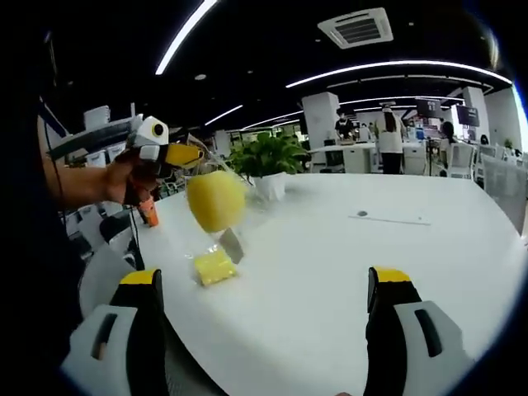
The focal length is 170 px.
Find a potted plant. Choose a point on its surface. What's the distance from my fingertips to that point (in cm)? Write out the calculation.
Where the fingertips would meet: at (280, 265), depth ~ 12.8 cm
Potted plant: at (270, 157), depth ~ 74.6 cm
Forward = object depth - fingertip depth = 74.6 - 12.8 = 61.8 cm
Right of the fingertips ~ 0.9 cm
Down from the fingertips ~ -21.9 cm
Distance = sqrt(forward**2 + right**2 + down**2) = sqrt(61.8**2 + 0.9**2 + (-21.9)**2) = 65.6 cm
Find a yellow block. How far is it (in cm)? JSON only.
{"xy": [215, 267], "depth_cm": 36.5}
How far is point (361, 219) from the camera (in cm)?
49.1
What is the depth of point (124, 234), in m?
0.992
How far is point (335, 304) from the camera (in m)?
0.244
